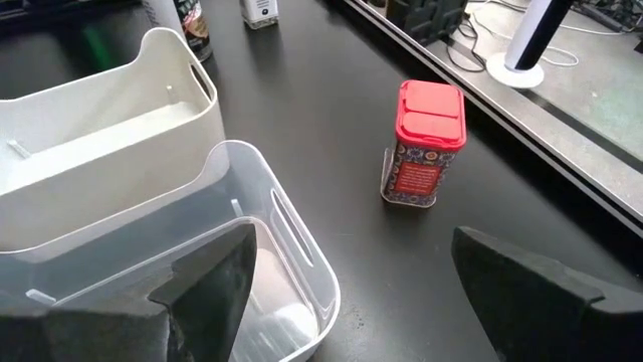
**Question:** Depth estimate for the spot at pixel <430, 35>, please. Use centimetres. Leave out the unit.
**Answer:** 196.4

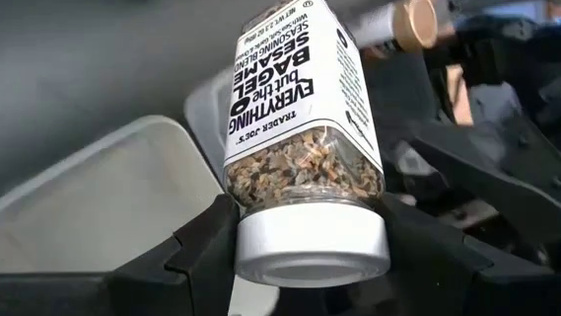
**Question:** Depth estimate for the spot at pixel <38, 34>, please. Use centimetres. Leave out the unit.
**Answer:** 23.6

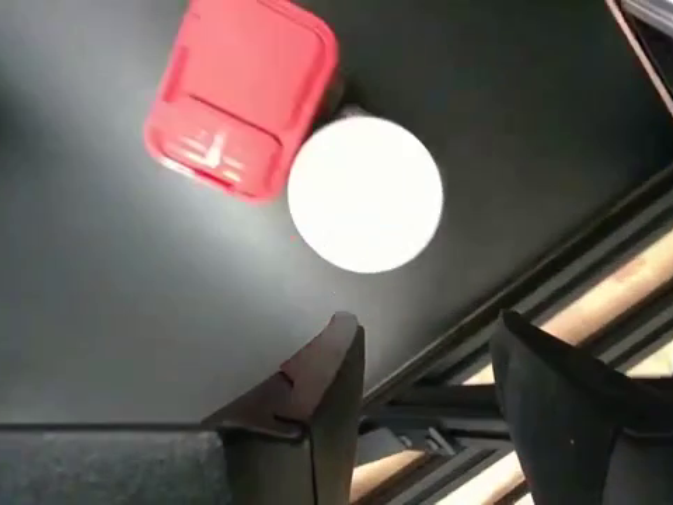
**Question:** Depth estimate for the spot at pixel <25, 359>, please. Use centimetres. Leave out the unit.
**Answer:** 26.5

